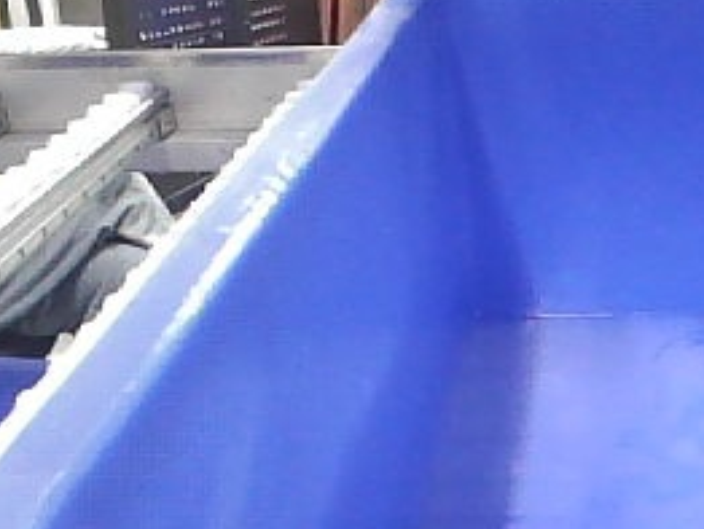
Tell me: the point at column 662, row 36 or the point at column 329, row 361, which is nearer the camera?
(A) the point at column 329, row 361 (B) the point at column 662, row 36
Answer: (A)
Tell me: the point at column 455, row 259 or the point at column 396, row 135, which is nearer the camera?
(A) the point at column 455, row 259 (B) the point at column 396, row 135
Answer: (B)
please estimate depth for the point at column 678, row 12
(A) 58.4 cm (B) 171.7 cm (C) 100.1 cm (D) 294.6 cm
Answer: (A)
How far is the point at column 611, row 57 from me, looking through this camera?
(A) 164.2 cm (B) 59.6 cm (C) 98.9 cm
Answer: (B)
If you stretched a string from the point at column 329, row 361 straight to the point at column 662, row 36, how long would it be?
(A) 28.4 cm (B) 13.5 cm (C) 6.4 cm
Answer: (A)
Find the depth of the point at column 514, row 60.
(A) 211.3 cm (B) 60.6 cm (C) 139.4 cm (D) 91.9 cm
Answer: (B)
